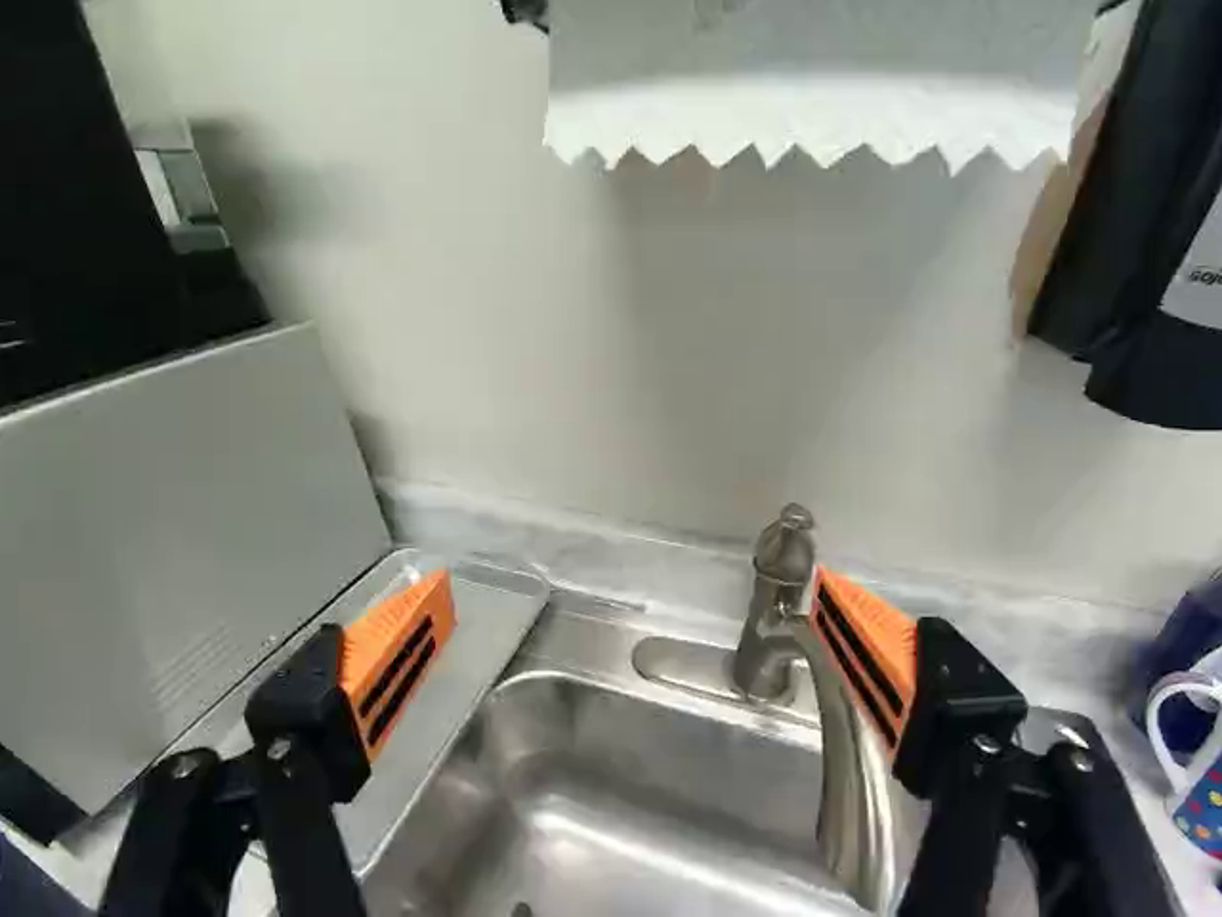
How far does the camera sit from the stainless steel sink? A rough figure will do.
Approximately 534 millimetres.

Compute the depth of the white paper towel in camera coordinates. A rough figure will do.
Approximately 183 millimetres.

